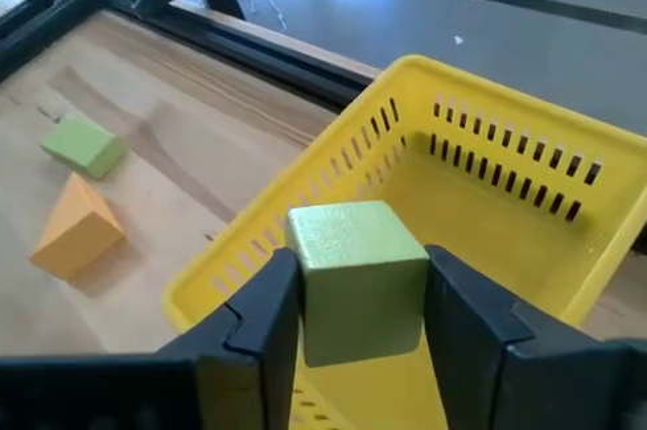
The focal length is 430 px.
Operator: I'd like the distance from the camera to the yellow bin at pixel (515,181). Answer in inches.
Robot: 7.8
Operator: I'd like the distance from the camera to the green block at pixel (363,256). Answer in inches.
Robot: 3.6
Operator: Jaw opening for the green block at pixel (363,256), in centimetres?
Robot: 2.7
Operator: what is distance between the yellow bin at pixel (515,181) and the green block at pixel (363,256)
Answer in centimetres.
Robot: 13.4
